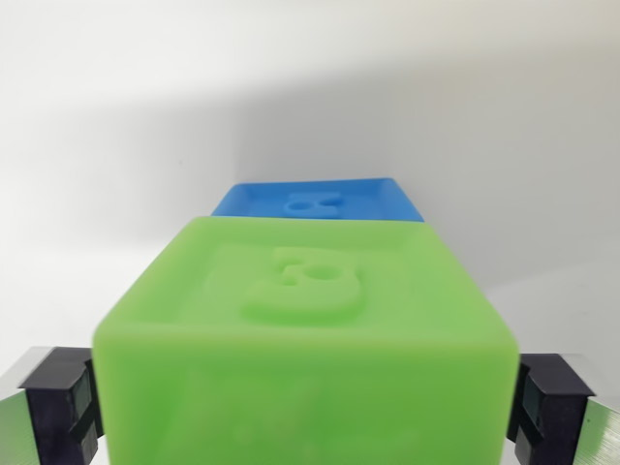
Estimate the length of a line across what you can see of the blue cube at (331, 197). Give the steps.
Physical span: about 5.4 cm
Opposite edges: (225, 195), (409, 200)
Apparent span = sqrt((409 - 225)^2 + (200 - 195)^2) = 184 px
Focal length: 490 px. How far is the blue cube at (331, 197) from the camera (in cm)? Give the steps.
Distance = focal length * physical span / apparent span = 490 * 5.4 / 184 = 14.4 cm
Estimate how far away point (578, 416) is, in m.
0.09
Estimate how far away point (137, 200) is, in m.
0.16
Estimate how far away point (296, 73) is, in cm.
15.1
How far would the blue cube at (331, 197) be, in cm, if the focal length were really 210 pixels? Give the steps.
Distance = focal length * physical span / apparent span = 210 * 5.4 / 184 = 6.2 cm
